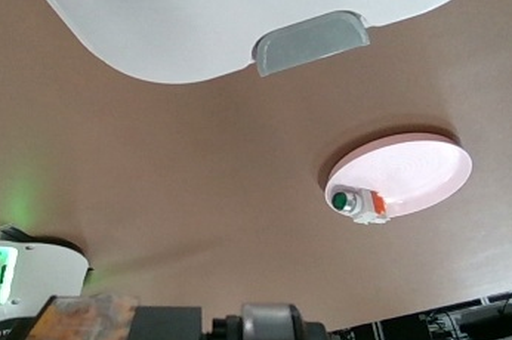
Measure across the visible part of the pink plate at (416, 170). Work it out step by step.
Physical span: about 17.9 cm
Edges: (326, 195), (467, 155)
Apparent span = sqrt((467 - 326)^2 + (195 - 155)^2) = 147 px
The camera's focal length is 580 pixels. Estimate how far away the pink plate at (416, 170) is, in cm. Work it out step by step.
Distance from the camera = focal length * physical span / apparent span = 580 * 17.9 / 147 = 70.6 cm
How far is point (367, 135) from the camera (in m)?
0.669
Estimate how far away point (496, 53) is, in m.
0.569
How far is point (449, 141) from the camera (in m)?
0.672
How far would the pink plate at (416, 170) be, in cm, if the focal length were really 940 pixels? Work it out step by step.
Distance from the camera = focal length * physical span / apparent span = 940 * 17.9 / 147 = 114.5 cm
